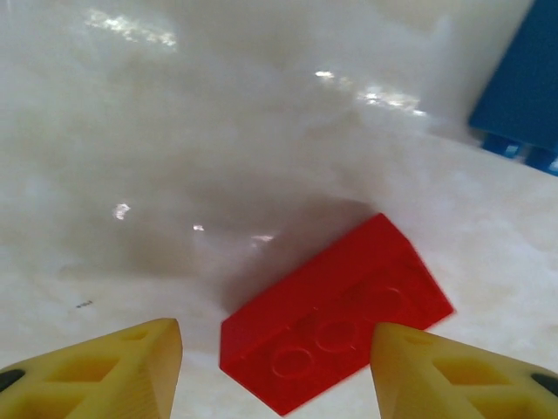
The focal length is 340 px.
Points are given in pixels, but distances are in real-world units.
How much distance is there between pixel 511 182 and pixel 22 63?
0.143 m

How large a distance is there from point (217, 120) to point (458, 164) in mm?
74

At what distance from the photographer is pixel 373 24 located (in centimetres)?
8.6

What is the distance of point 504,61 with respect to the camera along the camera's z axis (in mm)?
92

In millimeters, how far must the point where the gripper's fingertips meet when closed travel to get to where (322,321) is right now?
14

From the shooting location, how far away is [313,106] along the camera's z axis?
9.3 centimetres

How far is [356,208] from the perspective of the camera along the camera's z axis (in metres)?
0.108

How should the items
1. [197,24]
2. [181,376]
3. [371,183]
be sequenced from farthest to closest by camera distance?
[181,376]
[371,183]
[197,24]

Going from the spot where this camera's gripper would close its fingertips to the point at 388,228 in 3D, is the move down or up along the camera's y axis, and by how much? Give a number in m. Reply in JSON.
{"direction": "up", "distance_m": 0.030}

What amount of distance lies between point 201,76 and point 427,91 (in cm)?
6.2

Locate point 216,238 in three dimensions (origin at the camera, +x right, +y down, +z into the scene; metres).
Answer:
(-0.018, 0.008, 0.107)

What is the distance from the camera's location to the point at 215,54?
0.086 meters

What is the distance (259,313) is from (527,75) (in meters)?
0.097

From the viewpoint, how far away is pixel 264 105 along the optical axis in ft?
0.301

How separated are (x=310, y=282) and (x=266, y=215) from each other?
0.080ft

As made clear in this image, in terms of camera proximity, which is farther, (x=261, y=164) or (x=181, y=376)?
(x=181, y=376)

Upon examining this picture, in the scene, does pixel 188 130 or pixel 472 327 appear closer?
pixel 188 130

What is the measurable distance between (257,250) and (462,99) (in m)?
0.075

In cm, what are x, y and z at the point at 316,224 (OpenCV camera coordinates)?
(1.4, 0.4, 10.8)

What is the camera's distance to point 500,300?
13.0 centimetres

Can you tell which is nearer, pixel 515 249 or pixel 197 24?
pixel 197 24

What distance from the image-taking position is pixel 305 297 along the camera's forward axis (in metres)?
0.099

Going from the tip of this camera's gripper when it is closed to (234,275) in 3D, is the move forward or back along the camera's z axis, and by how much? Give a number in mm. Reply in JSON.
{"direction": "forward", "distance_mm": 19}

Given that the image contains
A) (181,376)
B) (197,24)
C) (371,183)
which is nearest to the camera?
(197,24)

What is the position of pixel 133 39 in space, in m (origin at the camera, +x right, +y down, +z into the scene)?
(-0.034, -0.042, 0.082)

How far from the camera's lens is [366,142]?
9.9 cm

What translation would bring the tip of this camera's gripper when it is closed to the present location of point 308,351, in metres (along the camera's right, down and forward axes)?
(0.009, 0.006, 0.006)
